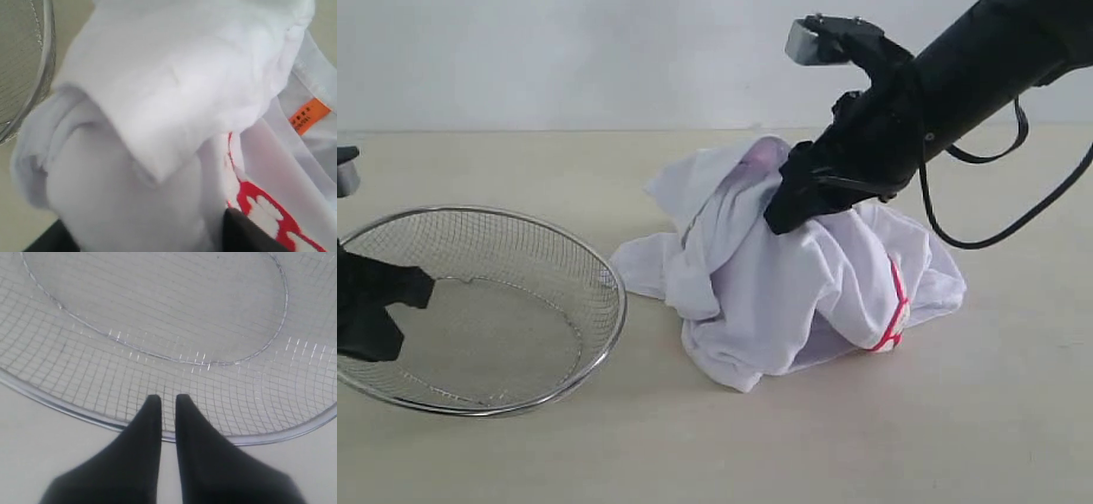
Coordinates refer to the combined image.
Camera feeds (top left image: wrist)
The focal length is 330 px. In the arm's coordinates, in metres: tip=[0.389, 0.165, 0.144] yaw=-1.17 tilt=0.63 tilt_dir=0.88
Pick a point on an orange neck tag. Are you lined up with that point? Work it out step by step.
Orange neck tag: at (309, 116)
Going straight down, the gripper lands at: (204, 225)
Error right in the picture ≈ 0.079 m
Error up in the picture ≈ 0.083 m
Picture right, in the arm's axes = (cos(yaw), sin(yaw)) = (cos(-1.17), sin(-1.17)) = (0.390, -0.921)
Picture up, in the arm's axes = (-sin(yaw), cos(yaw)) = (0.921, 0.390)
Move = error right * picture right + error up * picture up = 0.079 * (0.390, -0.921) + 0.083 * (0.921, 0.390) = (0.107, -0.040) m
Goal = tip + move = (0.389, 0.165) + (0.107, -0.040) = (0.496, 0.125) m
Distance to move = sqrt(0.107^2 + (-0.040)^2) = 0.114 m
Lined up (within 0.02 m)? 0.114 >= 0.02, so no
